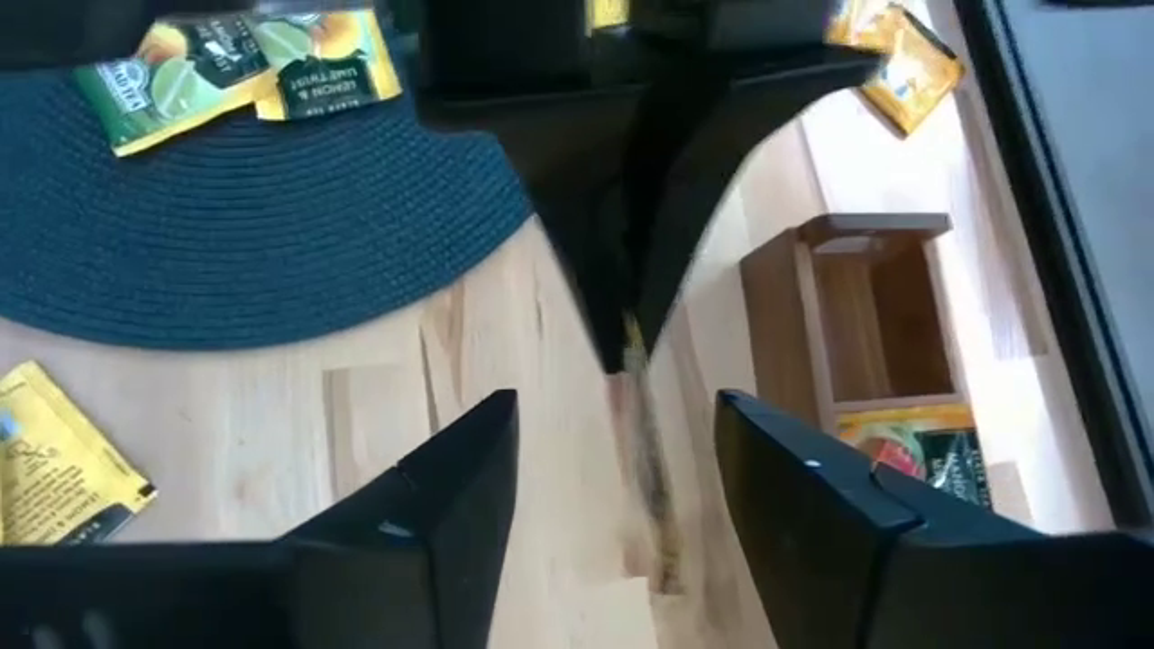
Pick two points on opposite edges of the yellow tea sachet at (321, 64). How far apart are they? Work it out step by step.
Real size ≈ 5.4 cm
Endpoints: (273, 68), (390, 60)
Size in pixels = √((390 − 273)² + (68 − 60)²) = 117 px
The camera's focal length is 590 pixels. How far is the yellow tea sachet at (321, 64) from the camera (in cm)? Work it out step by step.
Depth = focal length × real size / size in pixels = 590 × 5.4 / 117 = 27.2 cm
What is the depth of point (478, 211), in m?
0.285
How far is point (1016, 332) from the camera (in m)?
0.338
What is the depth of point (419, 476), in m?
0.070
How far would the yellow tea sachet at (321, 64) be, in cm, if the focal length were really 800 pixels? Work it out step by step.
Depth = focal length × real size / size in pixels = 800 × 5.4 / 117 = 36.9 cm
